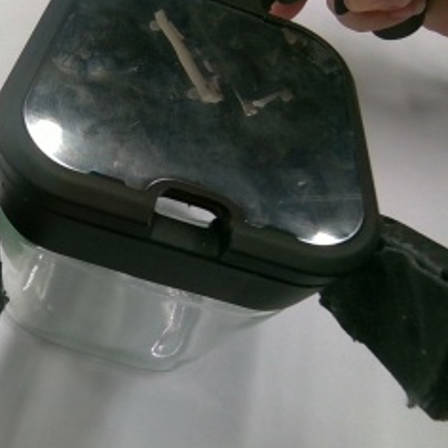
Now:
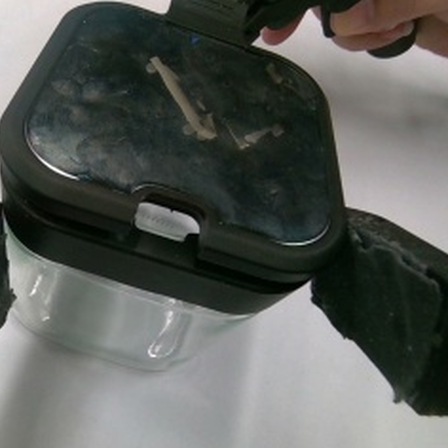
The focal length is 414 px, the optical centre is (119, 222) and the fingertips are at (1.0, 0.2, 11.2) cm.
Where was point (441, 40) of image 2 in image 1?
out of view
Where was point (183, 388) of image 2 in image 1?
[189, 388]
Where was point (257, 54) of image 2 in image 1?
[276, 24]
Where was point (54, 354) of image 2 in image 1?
[47, 352]
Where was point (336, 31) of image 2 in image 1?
[350, 6]
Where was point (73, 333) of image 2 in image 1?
[68, 330]
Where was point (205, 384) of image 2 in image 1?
[213, 384]
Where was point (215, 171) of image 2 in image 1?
[238, 161]
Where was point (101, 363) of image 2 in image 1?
[99, 362]
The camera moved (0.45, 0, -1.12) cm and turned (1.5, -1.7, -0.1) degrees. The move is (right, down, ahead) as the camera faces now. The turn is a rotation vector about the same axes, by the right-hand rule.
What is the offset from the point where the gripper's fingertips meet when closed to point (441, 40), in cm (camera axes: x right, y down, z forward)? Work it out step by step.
In image 1: out of view, so can't triangulate
Depth ≈ 19.8 cm
Right of the camera ≈ 15.6 cm
Down from the camera ≈ -8.8 cm
Offset = (right, down, depth) − fingertips = (15.6, -8.8, 19.8) − (1.0, 0.2, 11.2) = (14.6, -9.0, 8.6) cm
Between the fingers? no
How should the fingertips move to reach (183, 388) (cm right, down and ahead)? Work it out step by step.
In image 1: (189, 388)
Lens distortion: small
Without the rotation = (189, 388) rotated by (-1.5, 1.7, 0.1) degrees = (202, 402)
Shift in x = 202 − 183 = 19 px
Pixels from centre = 202 − 119 = 83 px
Depth = (focal length × move right − pixels from centre × move ahead) / shift = (414 × 0.45 − 83 × (-1.12)) / 19 = (186.3 − (-92.96)) / 19 = 279.26 / 19 = 14.7 cm
Right of the camera = (x − centre x) × depth / focal length = (183 − 119) × 14.7 / 414 = 2.3 cm
Down from the camera = (y − centre y) × depth / focal length = (388 − 222) × 14.7 / 414 = 5.9 cm
Offset = (right, down, depth) − fingertips = (2.3, 5.9, 14.7) − (1.0, 0.2, 11.2) = (1.3, 5.7, 3.5) cm
Between the fingers? no
